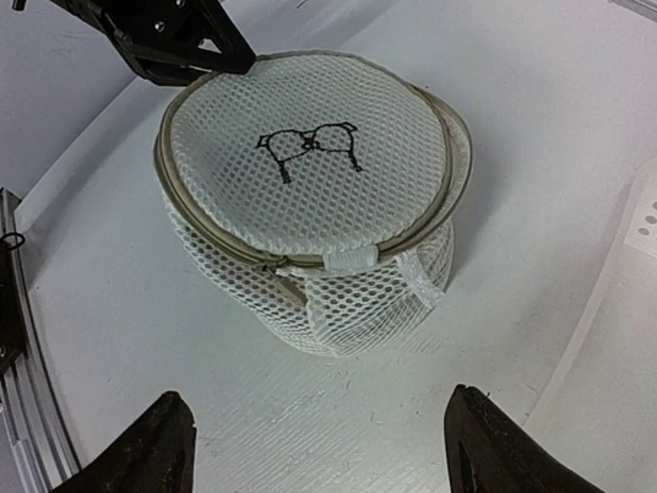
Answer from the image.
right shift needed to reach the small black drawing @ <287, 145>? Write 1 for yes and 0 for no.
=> 0
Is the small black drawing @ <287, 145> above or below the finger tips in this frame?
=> above
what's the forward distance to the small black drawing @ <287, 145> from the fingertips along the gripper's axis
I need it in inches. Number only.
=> 5.8
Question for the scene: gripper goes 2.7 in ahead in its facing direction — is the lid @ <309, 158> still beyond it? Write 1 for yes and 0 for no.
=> 1
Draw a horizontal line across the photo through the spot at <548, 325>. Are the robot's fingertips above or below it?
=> below
